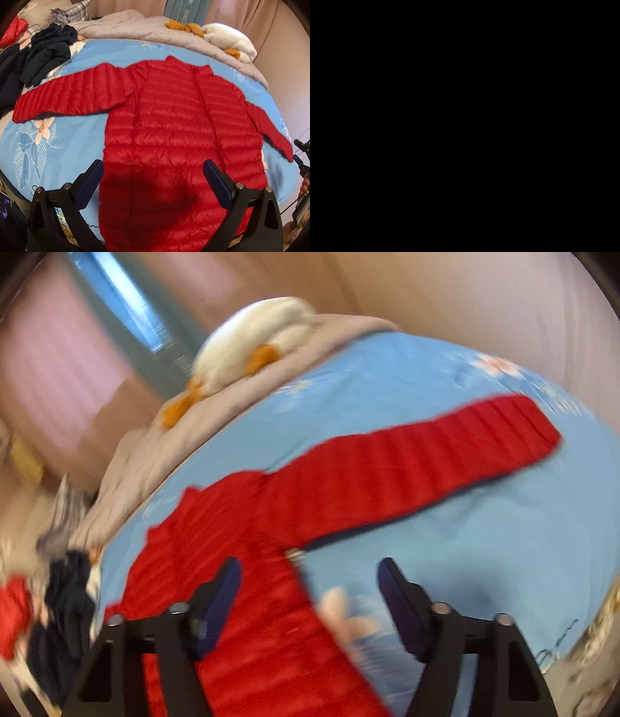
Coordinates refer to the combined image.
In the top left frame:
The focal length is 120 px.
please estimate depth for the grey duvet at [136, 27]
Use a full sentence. The z-distance from the camera to the grey duvet at [136, 27] is 53.6 cm.
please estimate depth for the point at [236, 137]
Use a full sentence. The z-distance from the camera to the point at [236, 137] is 23.0 cm.
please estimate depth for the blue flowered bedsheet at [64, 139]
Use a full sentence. The z-distance from the camera to the blue flowered bedsheet at [64, 139] is 19.1 cm.
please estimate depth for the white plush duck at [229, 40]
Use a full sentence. The z-distance from the camera to the white plush duck at [229, 40] is 54.2 cm.
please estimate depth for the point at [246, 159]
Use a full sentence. The z-distance from the camera to the point at [246, 159] is 20.6 cm.
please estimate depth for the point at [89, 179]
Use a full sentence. The z-distance from the camera to the point at [89, 179] is 7.6 cm.
